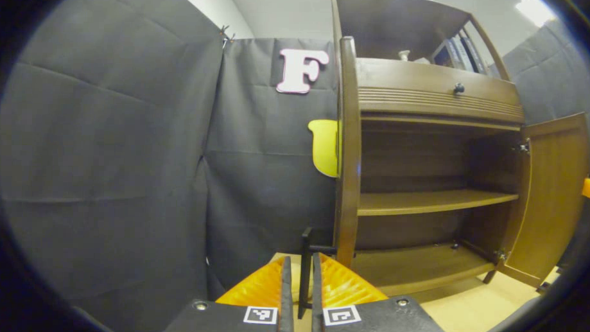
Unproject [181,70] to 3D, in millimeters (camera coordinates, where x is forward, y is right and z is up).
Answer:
(820, -582, 538)

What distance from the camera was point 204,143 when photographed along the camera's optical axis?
3.357ft

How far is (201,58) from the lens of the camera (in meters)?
0.97

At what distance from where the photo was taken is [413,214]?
0.74 metres

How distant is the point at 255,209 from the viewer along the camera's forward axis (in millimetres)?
1083

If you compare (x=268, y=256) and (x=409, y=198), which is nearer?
(x=409, y=198)

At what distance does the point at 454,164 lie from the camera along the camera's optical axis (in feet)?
2.32

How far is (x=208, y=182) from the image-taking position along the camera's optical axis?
1.03 m

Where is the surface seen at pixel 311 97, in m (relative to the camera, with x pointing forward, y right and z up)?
(1.141, 0.098, 0.456)

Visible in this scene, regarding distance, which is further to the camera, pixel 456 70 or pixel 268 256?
pixel 268 256

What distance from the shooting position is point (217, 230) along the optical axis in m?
1.01

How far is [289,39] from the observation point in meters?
1.23

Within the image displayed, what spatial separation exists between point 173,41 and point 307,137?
3.159 ft

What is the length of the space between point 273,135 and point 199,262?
2.810 ft

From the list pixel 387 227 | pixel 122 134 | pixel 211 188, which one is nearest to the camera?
pixel 122 134

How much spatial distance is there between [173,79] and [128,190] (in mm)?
612

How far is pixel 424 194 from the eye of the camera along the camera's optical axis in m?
0.61

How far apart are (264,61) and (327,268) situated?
1.37 meters

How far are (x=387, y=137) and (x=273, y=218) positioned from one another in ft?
2.44

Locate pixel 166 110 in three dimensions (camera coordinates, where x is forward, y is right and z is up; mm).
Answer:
(752, -572, 270)

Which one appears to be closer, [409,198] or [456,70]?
[456,70]

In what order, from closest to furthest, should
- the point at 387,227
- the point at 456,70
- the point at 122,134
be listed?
the point at 456,70, the point at 122,134, the point at 387,227

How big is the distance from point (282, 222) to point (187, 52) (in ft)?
3.89
